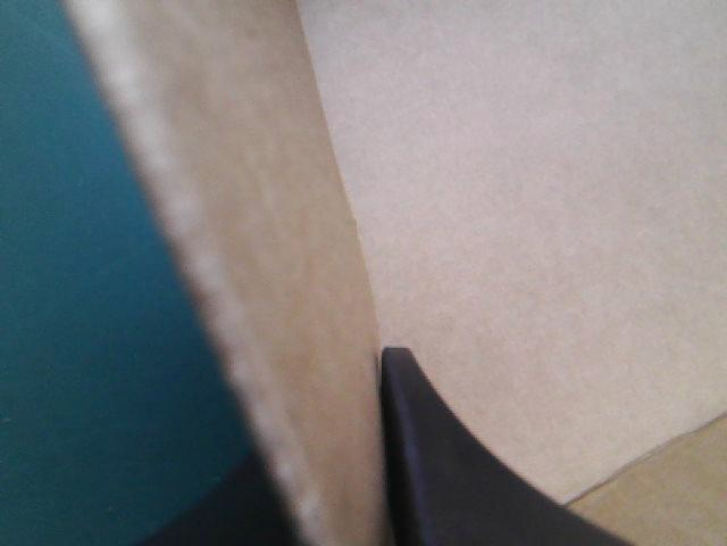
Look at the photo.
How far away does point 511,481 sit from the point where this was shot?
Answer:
7.1 cm.
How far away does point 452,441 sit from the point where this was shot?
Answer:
8.1 cm.
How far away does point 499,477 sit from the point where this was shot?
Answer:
7.2 cm.
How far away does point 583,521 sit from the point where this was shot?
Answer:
6.1 cm.
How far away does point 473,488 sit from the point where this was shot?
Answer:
6.9 cm.
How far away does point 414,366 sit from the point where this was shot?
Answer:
10.7 cm.
